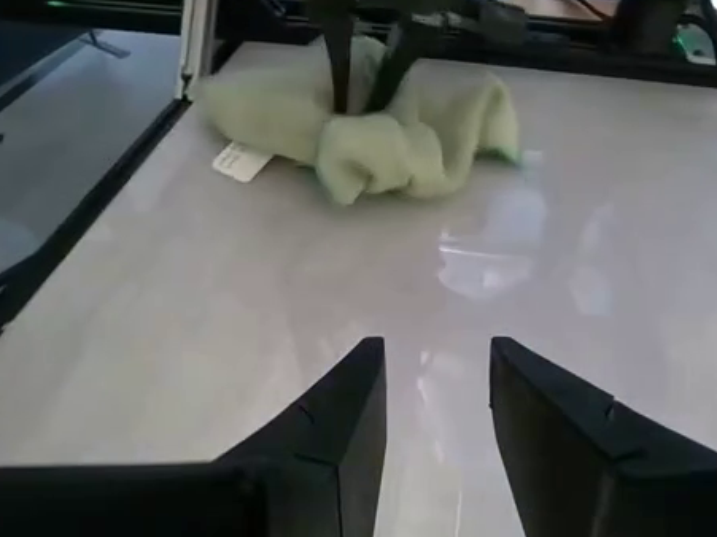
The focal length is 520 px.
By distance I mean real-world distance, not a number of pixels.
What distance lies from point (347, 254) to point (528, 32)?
0.323 m

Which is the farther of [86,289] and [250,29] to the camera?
[250,29]

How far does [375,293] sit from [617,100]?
27.4 centimetres

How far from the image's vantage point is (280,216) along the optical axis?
311 mm

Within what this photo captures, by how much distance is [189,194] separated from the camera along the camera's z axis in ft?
1.077

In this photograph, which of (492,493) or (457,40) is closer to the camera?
(492,493)

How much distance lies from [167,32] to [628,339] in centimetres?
46.7

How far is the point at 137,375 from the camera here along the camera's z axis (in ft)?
0.804

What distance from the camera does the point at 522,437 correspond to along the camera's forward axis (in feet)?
0.271

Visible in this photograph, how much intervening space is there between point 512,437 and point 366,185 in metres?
0.243

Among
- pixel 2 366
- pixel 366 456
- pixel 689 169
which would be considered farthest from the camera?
pixel 689 169

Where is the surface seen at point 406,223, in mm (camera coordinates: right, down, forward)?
(29, -27, 306)

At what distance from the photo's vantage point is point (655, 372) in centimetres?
23.5

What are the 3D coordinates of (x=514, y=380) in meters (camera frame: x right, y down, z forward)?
(0.026, 0.019, 0.085)

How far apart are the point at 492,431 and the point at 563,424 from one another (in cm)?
16.3

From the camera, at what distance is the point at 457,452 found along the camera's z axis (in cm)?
21.5

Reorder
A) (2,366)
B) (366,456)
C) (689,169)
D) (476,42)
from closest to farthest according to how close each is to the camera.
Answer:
(366,456) < (2,366) < (689,169) < (476,42)

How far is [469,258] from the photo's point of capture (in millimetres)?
286

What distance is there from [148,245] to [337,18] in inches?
6.73

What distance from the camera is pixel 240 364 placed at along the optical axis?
24.7cm

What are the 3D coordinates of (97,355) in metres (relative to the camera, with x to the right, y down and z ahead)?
(-0.124, 0.041, 0.254)

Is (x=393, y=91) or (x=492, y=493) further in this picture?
(x=393, y=91)

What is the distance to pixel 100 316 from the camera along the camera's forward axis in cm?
26.9
